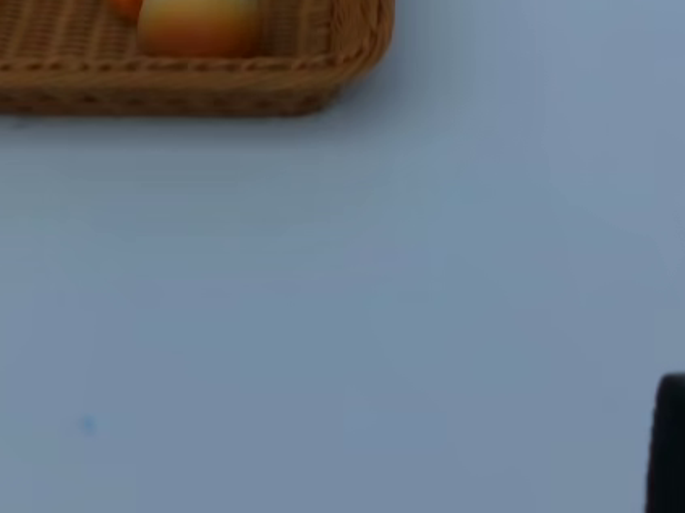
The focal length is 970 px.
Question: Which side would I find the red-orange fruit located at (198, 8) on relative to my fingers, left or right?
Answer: For the red-orange fruit located at (198, 8), it's left.

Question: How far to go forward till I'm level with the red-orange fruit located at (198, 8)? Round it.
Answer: Around 40 cm to go.

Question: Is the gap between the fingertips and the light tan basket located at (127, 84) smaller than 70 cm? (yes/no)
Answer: yes

